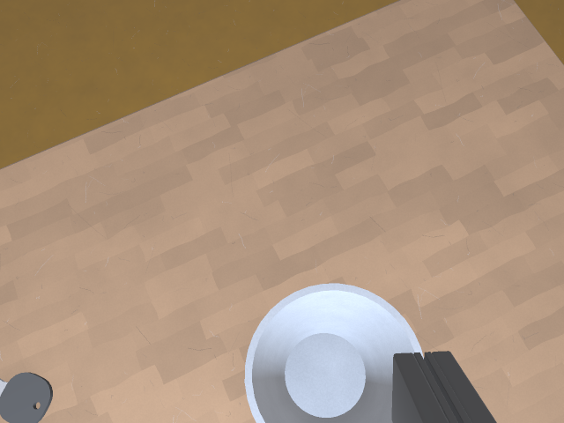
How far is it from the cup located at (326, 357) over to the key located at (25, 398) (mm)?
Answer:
Approximately 171 millimetres.
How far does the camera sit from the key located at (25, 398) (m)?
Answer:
Approximately 0.282 metres.
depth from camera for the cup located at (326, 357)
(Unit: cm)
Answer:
Approximately 28.3 centimetres.
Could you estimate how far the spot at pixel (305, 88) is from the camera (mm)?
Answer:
Approximately 342 millimetres.
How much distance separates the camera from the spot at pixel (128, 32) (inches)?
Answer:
Approximately 49.6 inches.
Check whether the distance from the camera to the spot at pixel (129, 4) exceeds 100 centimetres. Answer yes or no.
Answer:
Yes.
